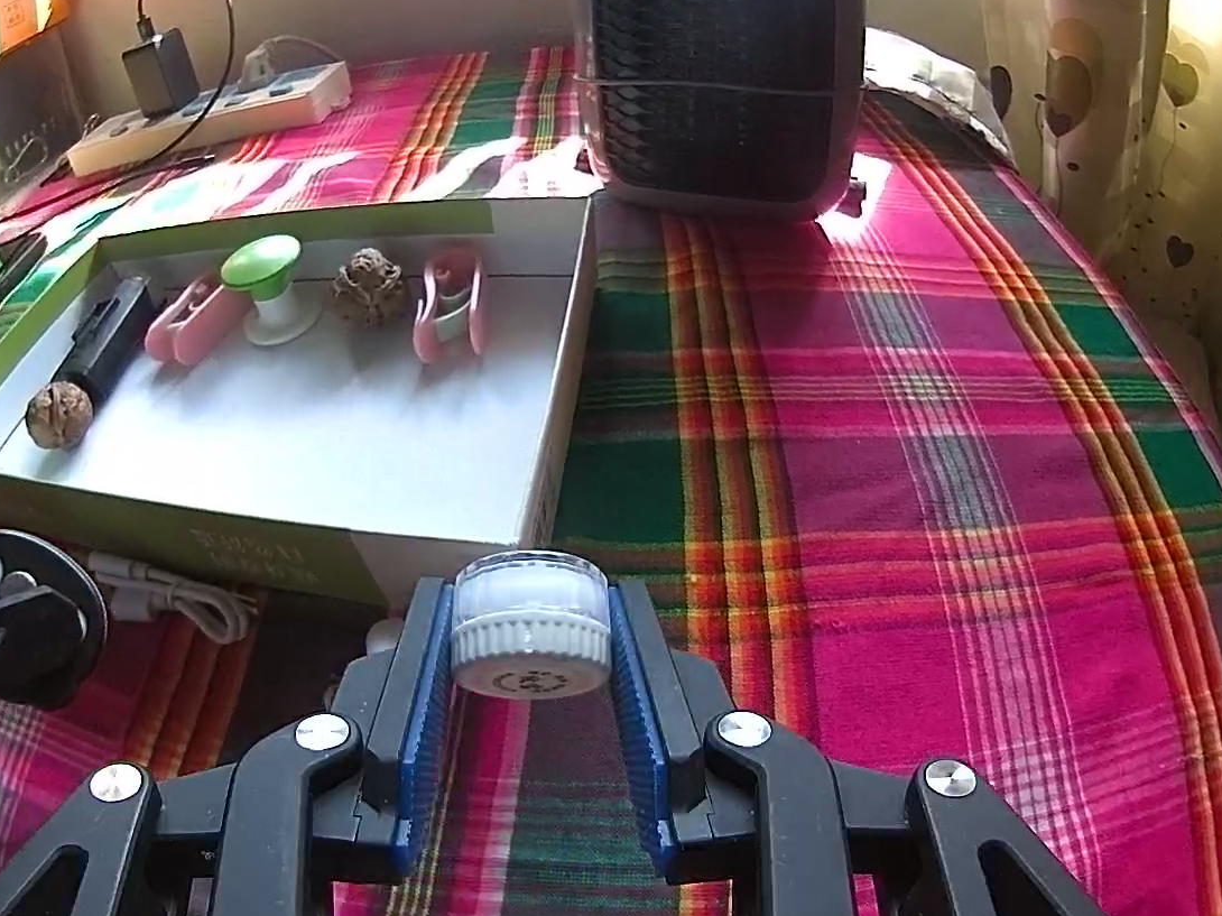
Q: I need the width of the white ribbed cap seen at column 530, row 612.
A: 1.0 inches
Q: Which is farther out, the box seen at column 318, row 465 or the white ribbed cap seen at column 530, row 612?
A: the box
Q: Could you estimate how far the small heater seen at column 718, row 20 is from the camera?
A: 8.4 inches
